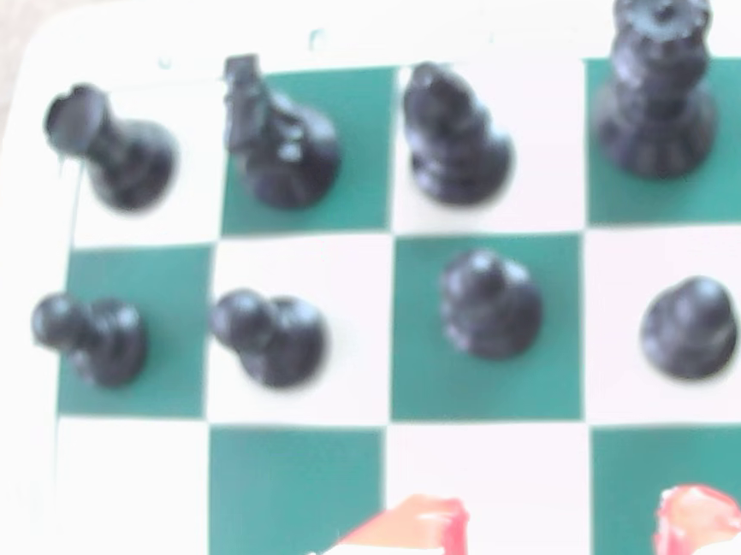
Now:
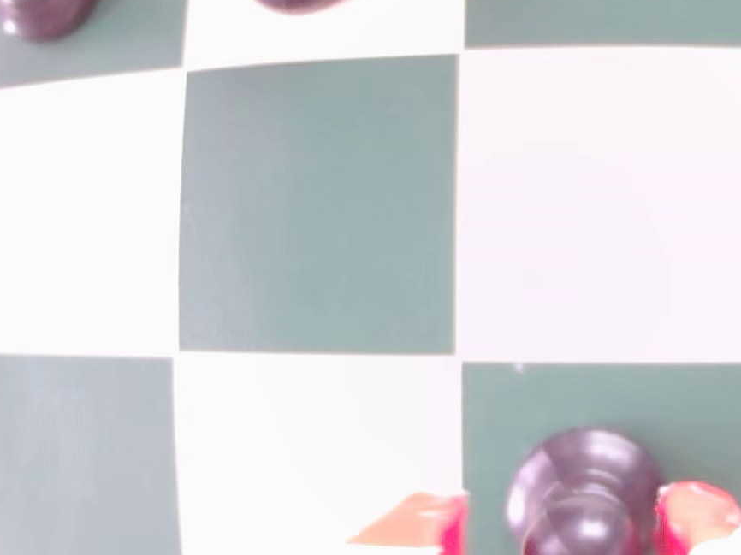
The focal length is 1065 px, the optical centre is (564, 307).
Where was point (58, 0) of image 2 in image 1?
[118, 364]
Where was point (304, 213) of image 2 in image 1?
[290, 525]
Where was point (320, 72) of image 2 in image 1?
[298, 433]
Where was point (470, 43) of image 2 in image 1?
[393, 418]
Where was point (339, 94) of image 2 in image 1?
[310, 449]
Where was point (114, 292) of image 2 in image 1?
out of view
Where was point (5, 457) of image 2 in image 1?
out of view
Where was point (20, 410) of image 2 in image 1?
out of view
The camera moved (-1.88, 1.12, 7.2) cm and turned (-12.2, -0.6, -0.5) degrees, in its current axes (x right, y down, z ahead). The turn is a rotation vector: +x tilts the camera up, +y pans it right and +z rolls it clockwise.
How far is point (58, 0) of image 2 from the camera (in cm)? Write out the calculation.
Match in image 1: (118, 364)
Lens distortion: too large to triangulate
Estimated depth ≈ 12.5 cm
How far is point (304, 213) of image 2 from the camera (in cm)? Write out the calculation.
Match in image 1: (290, 525)
Lens distortion: too large to triangulate
Estimated depth ≈ 12.8 cm
